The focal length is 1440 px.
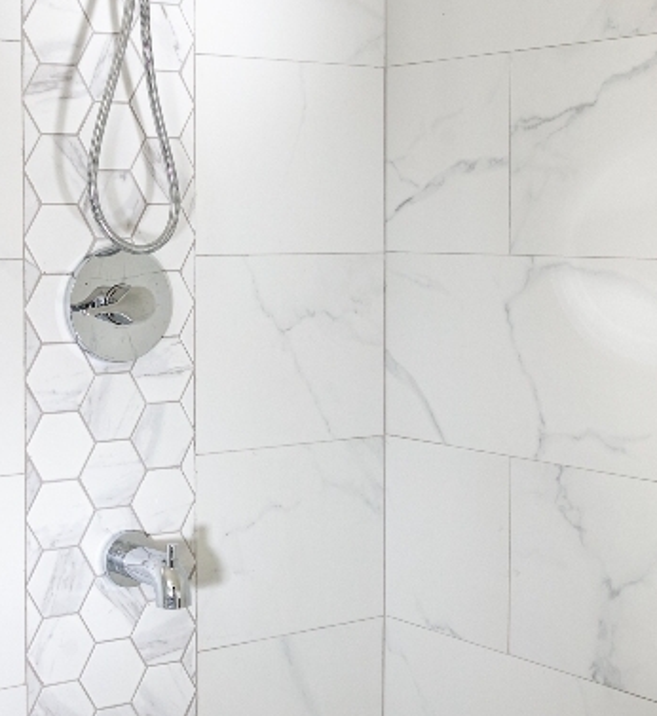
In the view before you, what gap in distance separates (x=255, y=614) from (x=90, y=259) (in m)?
0.61

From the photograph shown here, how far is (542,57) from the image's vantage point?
6.63ft

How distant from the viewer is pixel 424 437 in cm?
225

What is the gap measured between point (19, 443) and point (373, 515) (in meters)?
0.64

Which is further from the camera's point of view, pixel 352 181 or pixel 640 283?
pixel 352 181

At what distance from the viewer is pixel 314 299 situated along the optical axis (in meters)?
2.22

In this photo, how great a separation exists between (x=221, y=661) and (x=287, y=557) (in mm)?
189

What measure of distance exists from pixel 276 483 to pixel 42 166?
0.61 meters

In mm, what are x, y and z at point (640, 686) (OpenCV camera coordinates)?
(413, 435, 1930)

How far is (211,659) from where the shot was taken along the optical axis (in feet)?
7.04

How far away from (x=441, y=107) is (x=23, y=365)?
75 centimetres

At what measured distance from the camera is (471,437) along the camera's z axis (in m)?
2.16

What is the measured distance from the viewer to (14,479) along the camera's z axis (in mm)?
1928

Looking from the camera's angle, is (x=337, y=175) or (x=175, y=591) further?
(x=337, y=175)

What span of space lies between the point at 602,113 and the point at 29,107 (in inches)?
30.1

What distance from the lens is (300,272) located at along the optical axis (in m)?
2.20

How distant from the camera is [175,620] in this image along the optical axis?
6.89 feet

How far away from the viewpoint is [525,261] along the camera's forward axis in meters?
2.06

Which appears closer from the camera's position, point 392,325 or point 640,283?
point 640,283

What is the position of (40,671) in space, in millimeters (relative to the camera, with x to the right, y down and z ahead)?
(-395, 430, 1969)

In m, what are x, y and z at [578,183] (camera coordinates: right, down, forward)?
(0.34, -0.24, 1.98)
